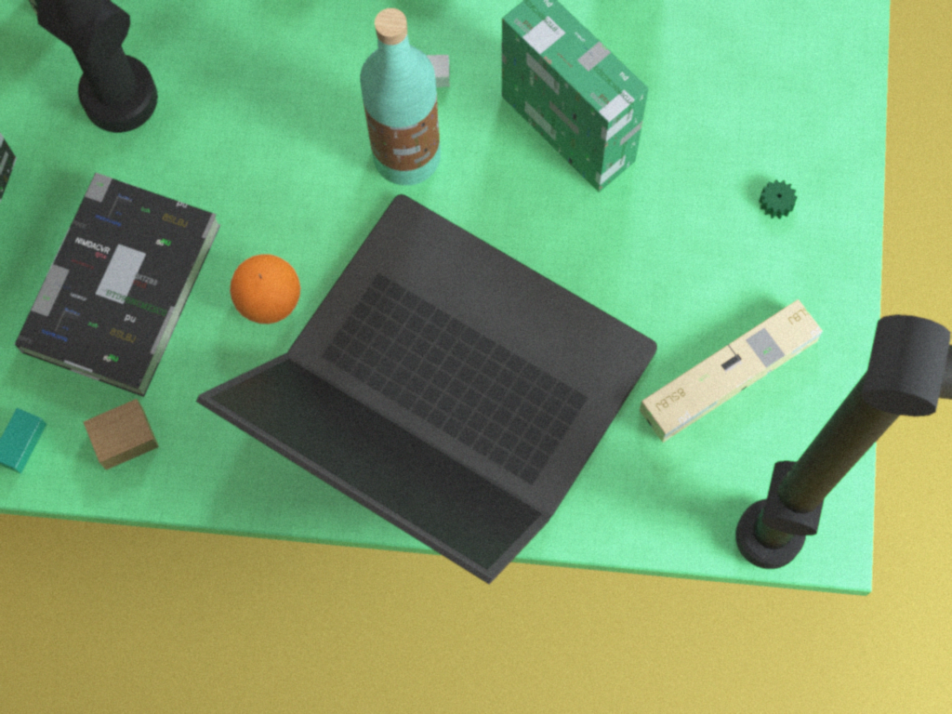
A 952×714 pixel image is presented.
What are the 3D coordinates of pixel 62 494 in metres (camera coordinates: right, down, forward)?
(-0.431, 0.143, 1.837)

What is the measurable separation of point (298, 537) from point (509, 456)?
0.235 m

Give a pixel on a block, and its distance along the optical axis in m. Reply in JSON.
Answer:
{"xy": [441, 70], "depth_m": 1.950}

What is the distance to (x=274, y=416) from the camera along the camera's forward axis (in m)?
1.714

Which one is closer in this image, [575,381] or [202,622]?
[575,381]

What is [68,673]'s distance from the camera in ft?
8.689

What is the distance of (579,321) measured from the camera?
1875 millimetres

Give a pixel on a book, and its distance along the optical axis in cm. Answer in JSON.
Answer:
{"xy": [118, 284], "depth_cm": 187.3}

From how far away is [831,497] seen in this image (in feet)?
5.988

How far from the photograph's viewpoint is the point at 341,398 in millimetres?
1828

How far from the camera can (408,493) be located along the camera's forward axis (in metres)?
1.699

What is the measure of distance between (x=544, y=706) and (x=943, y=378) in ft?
4.882

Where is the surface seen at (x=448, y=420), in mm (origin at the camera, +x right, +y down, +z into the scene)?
(-29, 67, 1842)

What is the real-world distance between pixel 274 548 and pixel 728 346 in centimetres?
108.0

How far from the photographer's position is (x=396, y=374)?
1.858m

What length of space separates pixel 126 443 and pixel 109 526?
938mm

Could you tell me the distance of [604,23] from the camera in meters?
1.995

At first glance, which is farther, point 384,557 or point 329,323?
point 384,557
